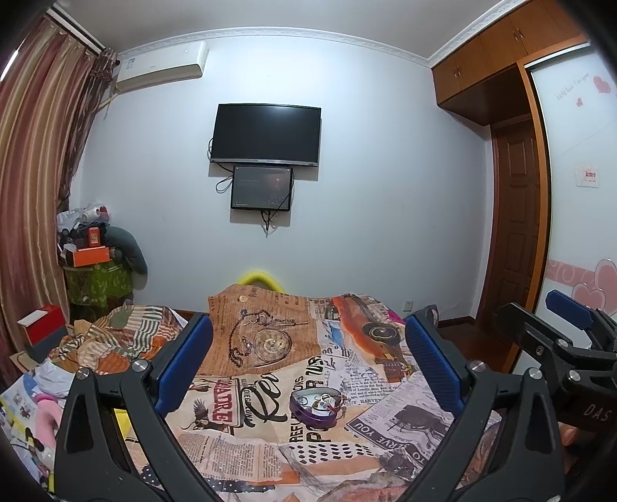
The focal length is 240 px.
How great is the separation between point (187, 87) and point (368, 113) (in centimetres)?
144.1

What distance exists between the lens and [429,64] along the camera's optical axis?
149.5 cm

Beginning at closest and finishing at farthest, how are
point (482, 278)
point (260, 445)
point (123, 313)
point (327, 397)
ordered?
point (260, 445)
point (327, 397)
point (123, 313)
point (482, 278)

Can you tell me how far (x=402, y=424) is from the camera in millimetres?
333

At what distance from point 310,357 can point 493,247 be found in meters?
2.089

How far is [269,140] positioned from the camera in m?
1.450

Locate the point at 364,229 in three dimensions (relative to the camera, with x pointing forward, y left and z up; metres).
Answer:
(1.696, -0.404, 0.138)

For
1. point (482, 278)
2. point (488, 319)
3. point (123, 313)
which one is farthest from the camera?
point (482, 278)

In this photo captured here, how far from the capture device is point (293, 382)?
490 millimetres

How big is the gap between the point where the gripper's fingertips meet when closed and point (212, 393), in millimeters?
426

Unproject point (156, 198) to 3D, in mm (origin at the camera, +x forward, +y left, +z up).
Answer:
(1453, 1116, 365)

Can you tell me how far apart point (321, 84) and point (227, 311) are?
5.477 ft

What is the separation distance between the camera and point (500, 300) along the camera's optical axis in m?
1.584

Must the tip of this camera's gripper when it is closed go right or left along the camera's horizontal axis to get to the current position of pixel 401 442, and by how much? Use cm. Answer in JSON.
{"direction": "right", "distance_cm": 15.9}

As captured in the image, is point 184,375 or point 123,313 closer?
point 184,375

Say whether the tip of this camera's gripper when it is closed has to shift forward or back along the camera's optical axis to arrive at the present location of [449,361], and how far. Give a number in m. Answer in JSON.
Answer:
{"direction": "back", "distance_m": 0.038}

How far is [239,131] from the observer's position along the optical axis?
1.410 m

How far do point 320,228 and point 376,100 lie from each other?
1133mm

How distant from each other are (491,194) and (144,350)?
2815 mm

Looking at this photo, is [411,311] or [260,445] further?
[411,311]

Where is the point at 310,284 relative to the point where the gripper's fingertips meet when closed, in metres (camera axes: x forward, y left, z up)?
(1.579, -0.010, -0.228)

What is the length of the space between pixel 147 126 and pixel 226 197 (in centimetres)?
93.7

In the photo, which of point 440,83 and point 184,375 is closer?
point 184,375

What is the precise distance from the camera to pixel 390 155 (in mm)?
1638

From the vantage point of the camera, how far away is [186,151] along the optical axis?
56.66 inches

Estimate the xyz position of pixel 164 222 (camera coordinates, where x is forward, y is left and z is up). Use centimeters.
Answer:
(148.6, 105.3, 19.1)

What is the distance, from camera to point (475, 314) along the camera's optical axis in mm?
1912
